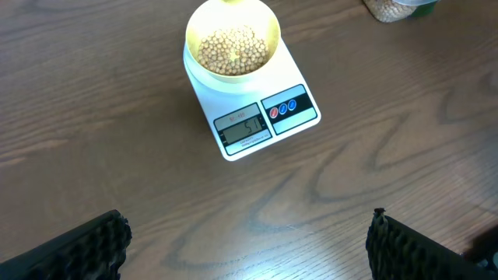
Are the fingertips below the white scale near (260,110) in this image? yes
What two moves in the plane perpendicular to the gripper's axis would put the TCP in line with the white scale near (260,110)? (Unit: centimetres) right by 1.3, then down by 4.7
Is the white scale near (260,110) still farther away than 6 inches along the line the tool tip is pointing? yes
